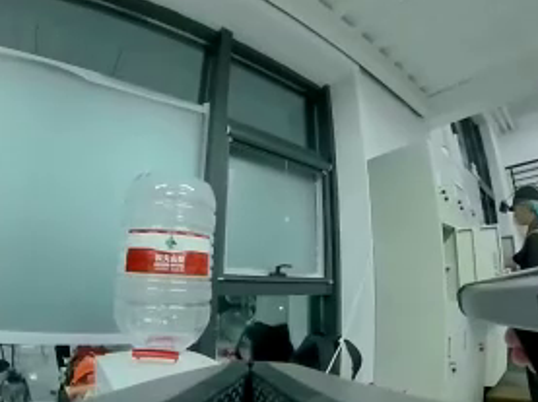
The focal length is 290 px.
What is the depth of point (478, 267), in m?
1.359
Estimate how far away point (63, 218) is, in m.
1.056
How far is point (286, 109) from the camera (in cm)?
196.0
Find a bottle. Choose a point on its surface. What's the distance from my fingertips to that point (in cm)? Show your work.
Where the fingertips would meet: pixel (265, 363), depth ≈ 11.0 cm
Bottle: pixel (169, 216), depth ≈ 64.8 cm
Ahead = object depth − fingertip depth = 64.8 − 11.0 = 53.8 cm
Right of the fingertips ≈ -17.8 cm
Down from the fingertips ≈ -8.2 cm
Straight-line distance = √(ahead² + right² + down²) = √(53.8² + (-17.8)² + (-8.2)²) = 57.3 cm
